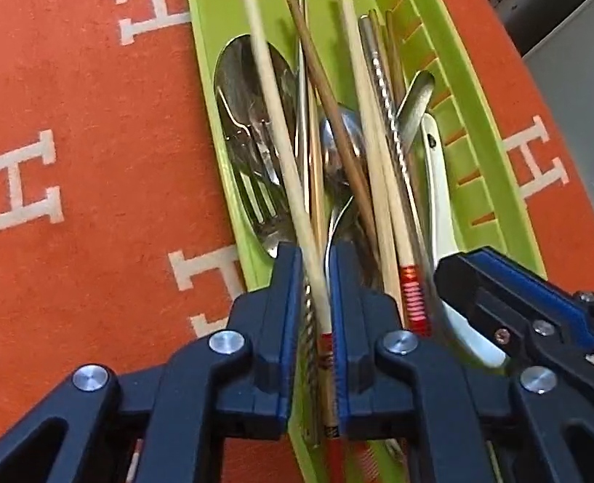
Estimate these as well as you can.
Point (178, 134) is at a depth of 0.193 meters.
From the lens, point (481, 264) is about 0.136 meters away.
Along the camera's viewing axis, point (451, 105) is 0.192 meters out.
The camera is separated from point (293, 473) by 0.180 meters.
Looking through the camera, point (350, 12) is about 0.197 meters away.
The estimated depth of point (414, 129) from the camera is 0.193 meters.
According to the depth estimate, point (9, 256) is 0.170 meters from the camera.
